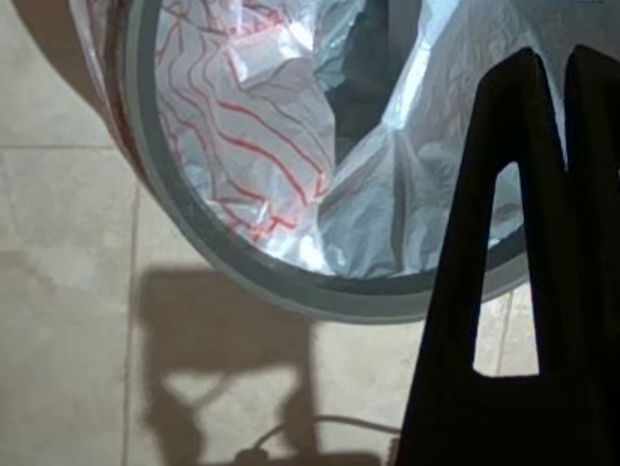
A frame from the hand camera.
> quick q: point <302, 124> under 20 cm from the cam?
nope
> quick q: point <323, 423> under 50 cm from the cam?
nope
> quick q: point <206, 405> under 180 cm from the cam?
yep
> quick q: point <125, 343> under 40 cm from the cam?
nope
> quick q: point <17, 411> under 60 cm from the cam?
nope
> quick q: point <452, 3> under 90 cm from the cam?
yep
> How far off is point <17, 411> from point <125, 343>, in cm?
It comes to 8.9 cm.
